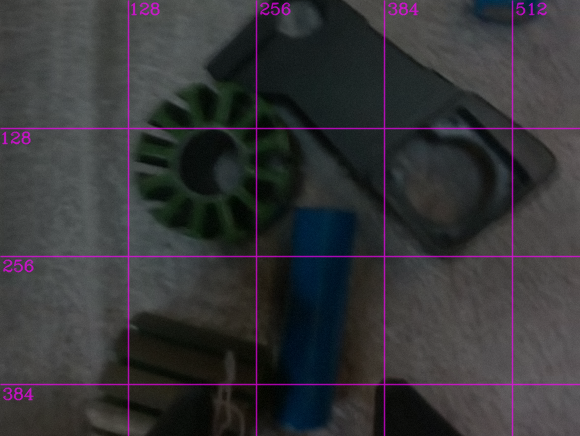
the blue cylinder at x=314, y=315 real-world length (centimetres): 6
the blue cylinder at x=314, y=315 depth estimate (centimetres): 17
